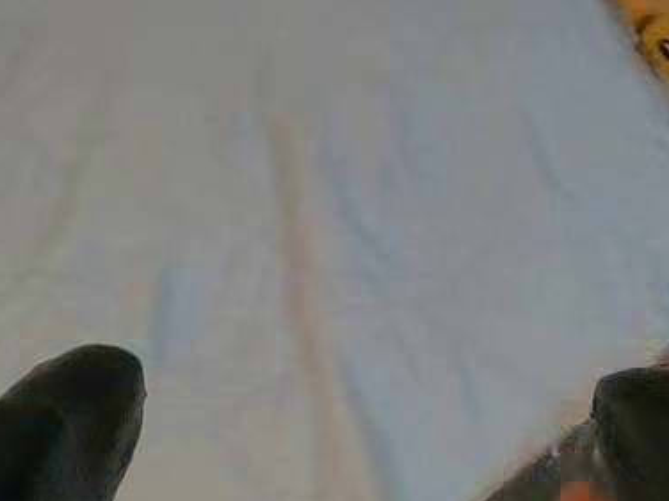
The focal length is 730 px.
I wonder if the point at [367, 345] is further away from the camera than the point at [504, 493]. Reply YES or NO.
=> YES
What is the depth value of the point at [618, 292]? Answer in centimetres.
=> 32.8
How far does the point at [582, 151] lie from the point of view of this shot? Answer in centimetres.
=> 41.9
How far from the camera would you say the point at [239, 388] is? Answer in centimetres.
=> 29.8
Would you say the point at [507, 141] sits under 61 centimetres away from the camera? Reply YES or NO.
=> YES
